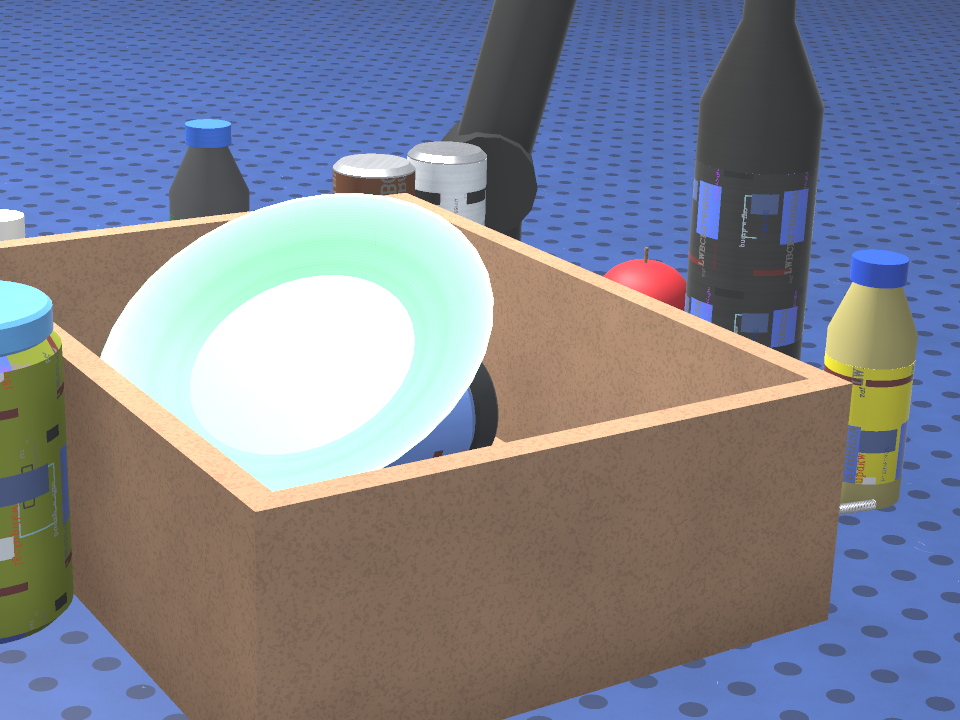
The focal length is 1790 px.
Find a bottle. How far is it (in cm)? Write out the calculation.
Position in the image: (876, 372)
Edge pixels: (854, 501), (881, 250)
Size in pixels = √((881 - 854)² + (501 - 250)²) = 252 px
True size ≈ 13.8 cm
Distance = focal length × true size / size in pixels = 1790 × 13.8 / 252 = 98.0 cm
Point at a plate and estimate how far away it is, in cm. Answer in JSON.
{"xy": [312, 334], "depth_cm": 95.1}
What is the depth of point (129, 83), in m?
2.096
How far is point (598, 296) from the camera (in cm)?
94.9
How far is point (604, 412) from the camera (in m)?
0.961
